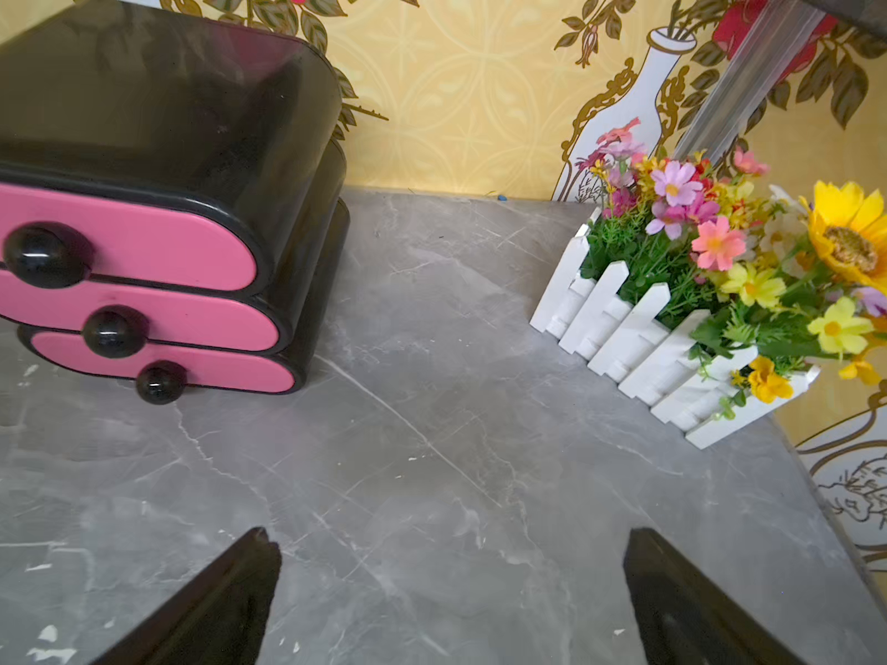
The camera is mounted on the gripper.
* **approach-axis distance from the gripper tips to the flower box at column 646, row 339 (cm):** 23.6
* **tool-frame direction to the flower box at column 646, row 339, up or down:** down
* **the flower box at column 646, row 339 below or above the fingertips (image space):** above
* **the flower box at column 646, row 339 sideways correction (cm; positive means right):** 17.7
